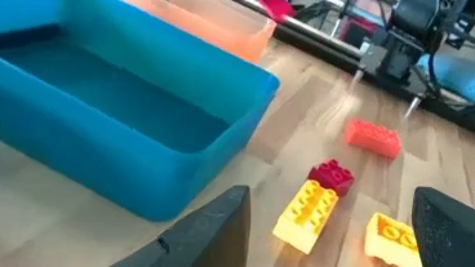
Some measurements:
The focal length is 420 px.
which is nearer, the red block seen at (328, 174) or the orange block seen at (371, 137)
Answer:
the red block
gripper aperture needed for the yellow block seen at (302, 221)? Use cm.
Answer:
3.2 cm
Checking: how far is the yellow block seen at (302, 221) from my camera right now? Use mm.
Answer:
316 mm
